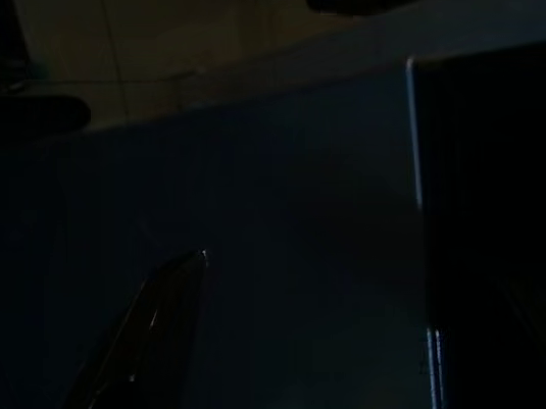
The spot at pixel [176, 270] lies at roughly 0.094 m from the camera.
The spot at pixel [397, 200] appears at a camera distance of 0.129 m.
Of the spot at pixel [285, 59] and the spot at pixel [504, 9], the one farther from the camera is the spot at pixel [285, 59].
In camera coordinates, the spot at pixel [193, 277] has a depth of 0.098 m.
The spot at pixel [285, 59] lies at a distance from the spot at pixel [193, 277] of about 0.743 m.
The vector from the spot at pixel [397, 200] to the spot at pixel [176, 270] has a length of 0.073 m.
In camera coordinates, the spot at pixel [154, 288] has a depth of 0.087 m.
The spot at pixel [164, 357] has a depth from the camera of 0.080 m.
